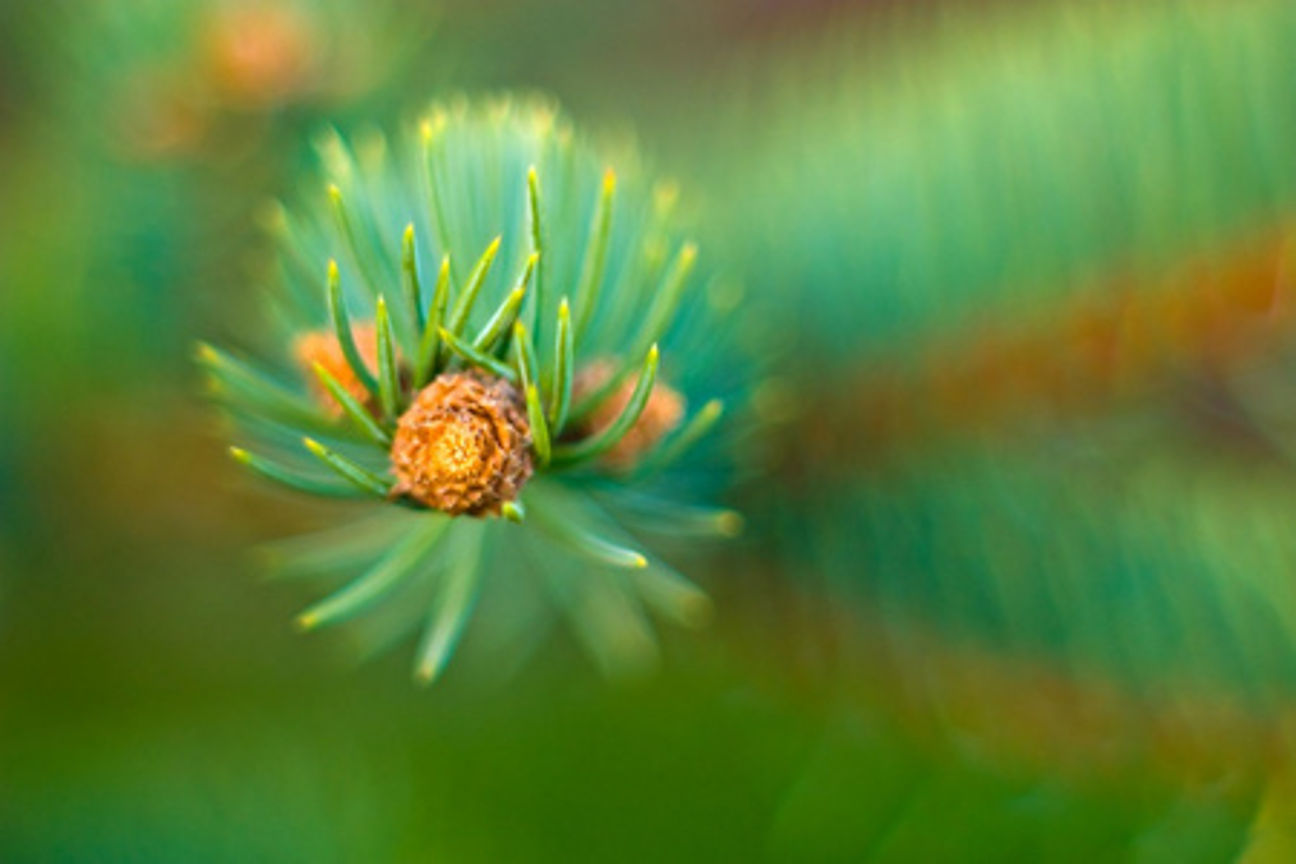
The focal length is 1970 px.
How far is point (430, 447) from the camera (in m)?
0.116
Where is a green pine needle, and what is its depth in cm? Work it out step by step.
Position in the image: (537, 243)
Edges: (534, 165), (540, 335)
Size in the image = √((540 − 534)² + (335 − 165)²) = 170 px
Actual size ≈ 1.0 cm
Distance = focal length × actual size ÷ size in the image = 1970 × 1.0 ÷ 170 = 11.6 cm
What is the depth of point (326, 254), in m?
0.142
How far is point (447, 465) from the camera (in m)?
0.115
